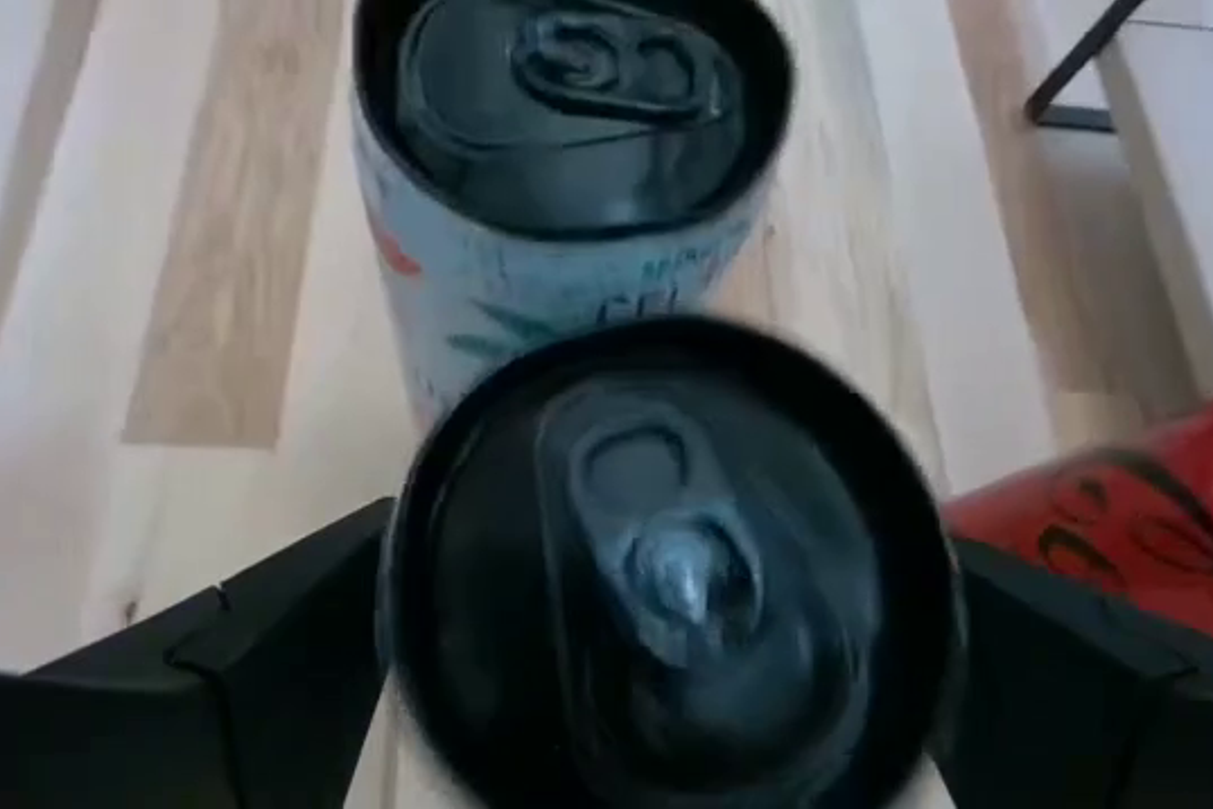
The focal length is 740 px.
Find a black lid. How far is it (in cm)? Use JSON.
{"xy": [572, 123], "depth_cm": 8.7}
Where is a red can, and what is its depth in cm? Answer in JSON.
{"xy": [1150, 516], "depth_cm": 14.0}
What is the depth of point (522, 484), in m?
0.080
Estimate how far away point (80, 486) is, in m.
0.216
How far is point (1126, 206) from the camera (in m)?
0.298
